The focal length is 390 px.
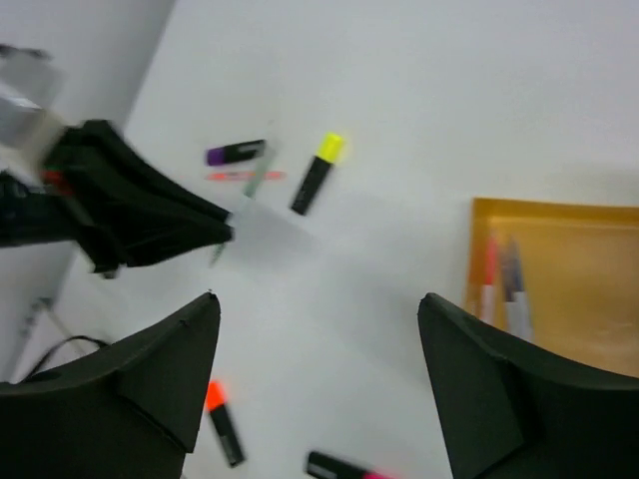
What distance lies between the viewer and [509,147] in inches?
14.76

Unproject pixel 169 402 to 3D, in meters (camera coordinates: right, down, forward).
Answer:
(-0.040, 0.040, 0.099)

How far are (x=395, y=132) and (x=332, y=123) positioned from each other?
0.087 metres

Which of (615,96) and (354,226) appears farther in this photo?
(354,226)

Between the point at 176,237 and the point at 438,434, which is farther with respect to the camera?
the point at 438,434

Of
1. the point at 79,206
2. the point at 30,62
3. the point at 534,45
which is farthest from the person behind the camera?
the point at 534,45

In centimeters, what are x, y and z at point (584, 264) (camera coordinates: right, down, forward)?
(21.6, 1.7, 32.6)

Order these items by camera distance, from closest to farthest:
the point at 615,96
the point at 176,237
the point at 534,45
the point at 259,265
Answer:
1. the point at 176,237
2. the point at 615,96
3. the point at 534,45
4. the point at 259,265

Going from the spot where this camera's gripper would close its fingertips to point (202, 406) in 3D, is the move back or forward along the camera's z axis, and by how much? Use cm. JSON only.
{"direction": "back", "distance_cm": 2.2}

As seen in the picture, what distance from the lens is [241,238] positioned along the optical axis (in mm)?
534

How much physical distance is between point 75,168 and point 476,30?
1.313ft

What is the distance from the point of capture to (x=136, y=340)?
97 mm

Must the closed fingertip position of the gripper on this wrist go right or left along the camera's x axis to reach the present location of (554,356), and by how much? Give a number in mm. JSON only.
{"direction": "right", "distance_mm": 54}

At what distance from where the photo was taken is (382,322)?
0.411 m

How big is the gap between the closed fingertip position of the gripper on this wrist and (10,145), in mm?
215

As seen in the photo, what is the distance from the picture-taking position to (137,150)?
0.698 metres

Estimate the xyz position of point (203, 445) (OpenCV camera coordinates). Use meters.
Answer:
(-0.161, 0.262, 0.507)

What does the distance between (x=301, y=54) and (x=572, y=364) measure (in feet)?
1.781

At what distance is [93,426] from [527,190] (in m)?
0.379

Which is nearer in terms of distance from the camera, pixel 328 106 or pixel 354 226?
pixel 354 226

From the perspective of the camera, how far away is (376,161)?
447mm

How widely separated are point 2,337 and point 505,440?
3.287 feet

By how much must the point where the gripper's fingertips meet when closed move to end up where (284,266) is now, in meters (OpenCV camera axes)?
(-0.050, 0.006, 0.340)

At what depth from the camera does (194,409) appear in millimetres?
118

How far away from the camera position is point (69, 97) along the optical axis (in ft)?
2.337

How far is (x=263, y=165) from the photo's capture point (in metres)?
0.535

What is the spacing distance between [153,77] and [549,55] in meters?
0.645
